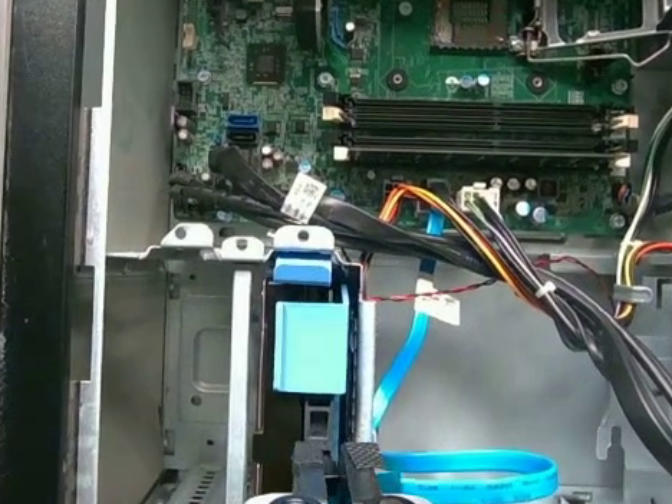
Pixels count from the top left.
- estimated depth of pixel <477, 211>: 27.6 centimetres
- estimated depth of pixel <338, 292>: 17.5 centimetres
- estimated depth of pixel <329, 378>: 16.6 centimetres
